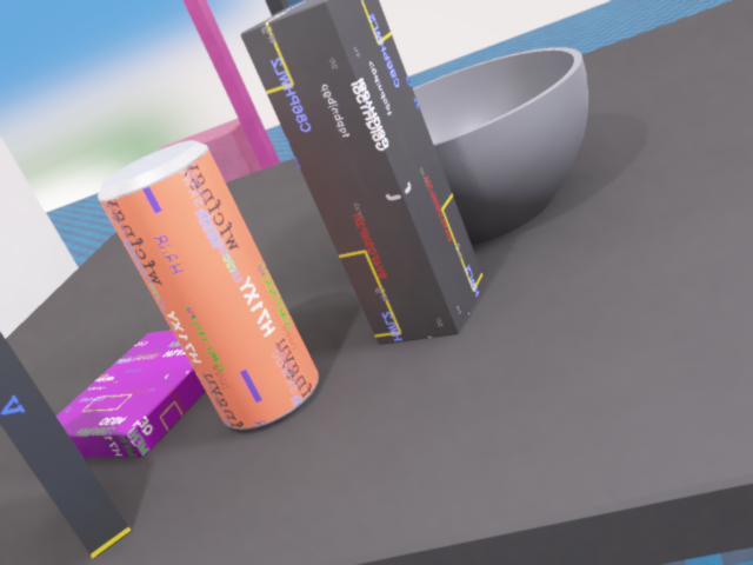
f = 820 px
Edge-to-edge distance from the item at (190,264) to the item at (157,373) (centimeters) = 3 centimetres
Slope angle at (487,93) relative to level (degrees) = 78°
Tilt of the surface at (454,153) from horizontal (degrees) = 87°
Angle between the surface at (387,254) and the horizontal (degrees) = 90°
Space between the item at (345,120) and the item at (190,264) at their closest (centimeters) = 3 centimetres
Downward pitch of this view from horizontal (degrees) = 22°
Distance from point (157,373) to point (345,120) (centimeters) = 19 centimetres
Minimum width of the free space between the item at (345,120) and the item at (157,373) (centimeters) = 10 centimetres
